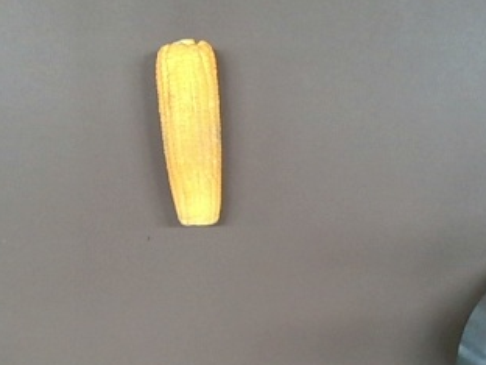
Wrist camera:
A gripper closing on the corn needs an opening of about 1.9in.
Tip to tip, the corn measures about 6.0in.
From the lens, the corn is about 19.0in away.
